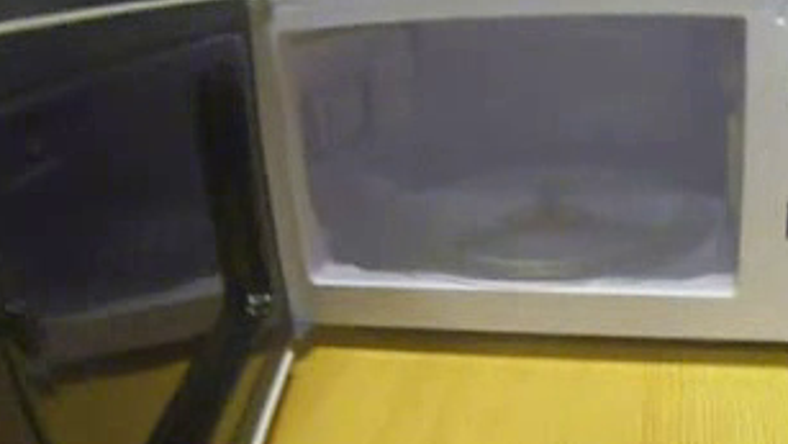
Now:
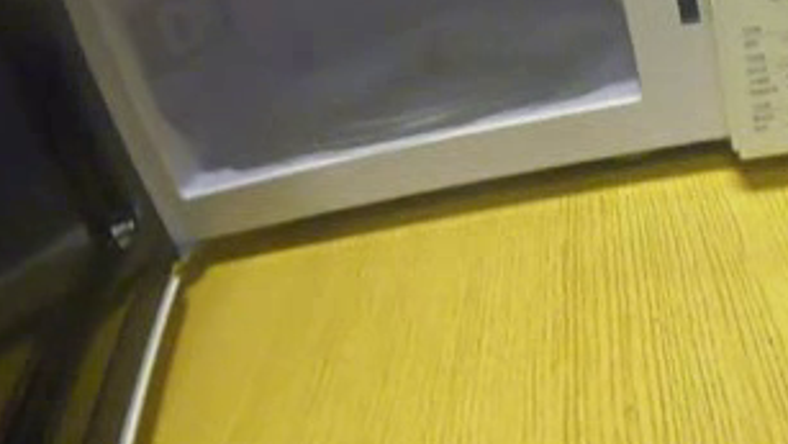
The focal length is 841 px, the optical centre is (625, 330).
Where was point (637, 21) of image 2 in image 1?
[748, 228]
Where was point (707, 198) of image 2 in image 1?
[773, 391]
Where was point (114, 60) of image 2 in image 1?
[286, 148]
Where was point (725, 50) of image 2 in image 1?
out of view
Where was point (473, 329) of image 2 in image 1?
out of view
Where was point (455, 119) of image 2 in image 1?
[571, 273]
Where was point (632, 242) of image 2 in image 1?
[704, 414]
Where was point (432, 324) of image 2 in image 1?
out of view
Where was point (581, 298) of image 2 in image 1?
out of view
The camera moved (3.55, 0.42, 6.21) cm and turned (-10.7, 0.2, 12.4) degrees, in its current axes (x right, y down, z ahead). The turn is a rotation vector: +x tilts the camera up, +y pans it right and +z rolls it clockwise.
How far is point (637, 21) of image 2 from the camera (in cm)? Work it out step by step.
In image 1: (748, 228)
Lens distortion: too large to triangulate
Estimated depth ≈ 35.4 cm
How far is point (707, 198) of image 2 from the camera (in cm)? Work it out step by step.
In image 1: (773, 391)
Lens distortion: too large to triangulate
Estimated depth ≈ 37.8 cm
